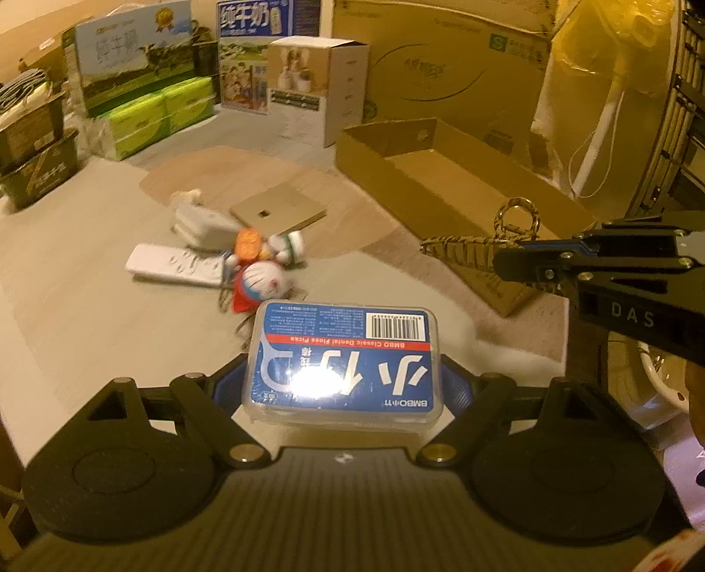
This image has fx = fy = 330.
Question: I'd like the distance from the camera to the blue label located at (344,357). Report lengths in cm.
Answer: Around 12.9 centimeters.

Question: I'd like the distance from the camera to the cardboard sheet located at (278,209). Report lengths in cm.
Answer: Around 38.5 centimeters.

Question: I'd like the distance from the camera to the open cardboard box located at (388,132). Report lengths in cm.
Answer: Around 49.5 centimeters.

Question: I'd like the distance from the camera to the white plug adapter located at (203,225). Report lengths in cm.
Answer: Around 29.0 centimeters.

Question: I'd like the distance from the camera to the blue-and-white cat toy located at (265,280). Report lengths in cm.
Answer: Around 24.2 centimeters.

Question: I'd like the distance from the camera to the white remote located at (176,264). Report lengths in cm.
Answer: Around 30.1 centimeters.

